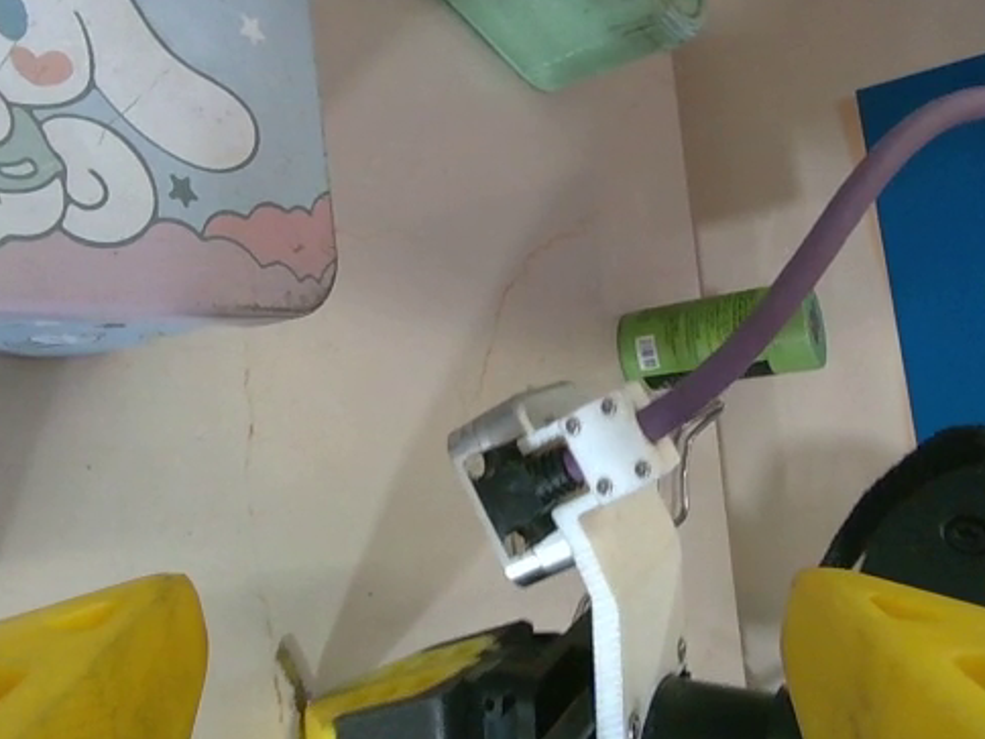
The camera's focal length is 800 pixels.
[request] If I want the fingers aimed exactly at the pastel blue cartoon box at (x=51, y=51), how do I shift them without going forward?
A: left 2.8 inches; up 2.1 inches
B: left 2.8 inches; down 2.1 inches
C: right 2.8 inches; up 2.1 inches
D: right 2.8 inches; down 2.1 inches
[reply] A
[request] what's the forward distance to the pastel blue cartoon box at (x=51, y=51) from the fingertips along the gripper's axis
A: 2.4 inches
B: 0.7 inches
C: 1.6 inches
D: 1.1 inches
[reply] A
